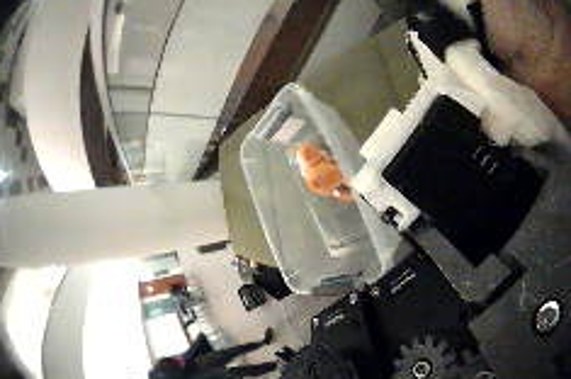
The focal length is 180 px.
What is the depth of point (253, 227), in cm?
92.6
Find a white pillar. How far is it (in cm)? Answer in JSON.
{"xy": [161, 229], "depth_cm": 106.1}
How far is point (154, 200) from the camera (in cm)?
106.9
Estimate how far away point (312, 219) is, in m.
0.600
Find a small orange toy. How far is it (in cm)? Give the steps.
Location: (324, 178)
Opposite edges: (306, 143), (334, 198)
Size in pixels = √((334 - 306)² + (198 - 143)²) = 62 px
True size ≈ 16.1 cm
Distance from the camera = focal length · true size / size in pixels = 180 · 16.1 / 62 = 46.7 cm
